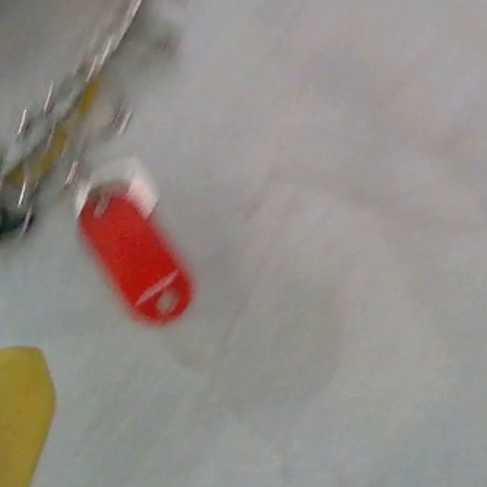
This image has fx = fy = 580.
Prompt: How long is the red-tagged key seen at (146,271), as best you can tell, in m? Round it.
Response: 0.05

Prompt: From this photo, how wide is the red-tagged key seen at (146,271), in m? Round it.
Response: 0.02

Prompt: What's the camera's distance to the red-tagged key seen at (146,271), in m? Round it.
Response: 0.19

